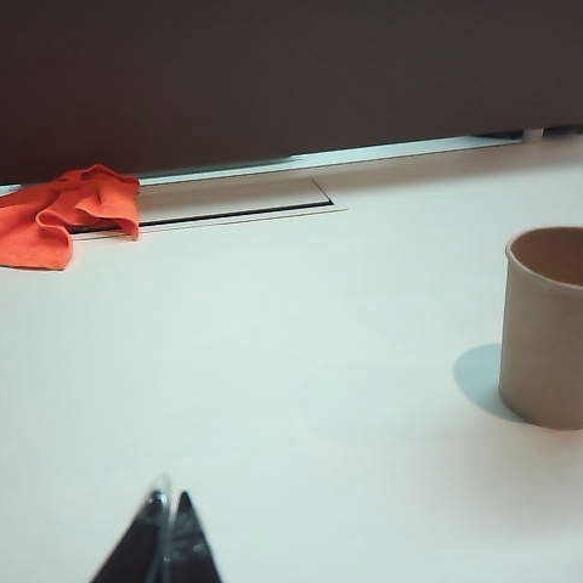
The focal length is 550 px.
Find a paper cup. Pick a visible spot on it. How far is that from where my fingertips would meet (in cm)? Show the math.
Where the fingertips would meet: pixel (167, 513), depth ≈ 9.5 cm
Paper cup: pixel (550, 328), depth ≈ 27.4 cm
Forward = object depth − fingertip depth = 27.4 − 9.5 = 17.9 cm
Right of the fingertips ≈ 17.2 cm
Down from the fingertips ≈ -2.0 cm
Straight-line distance = √(forward² + right² + down²) = √(17.9² + 17.2² + (-2.0)²) = 24.9 cm
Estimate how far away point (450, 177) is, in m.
0.651
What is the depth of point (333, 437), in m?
0.308
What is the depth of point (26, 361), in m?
0.393
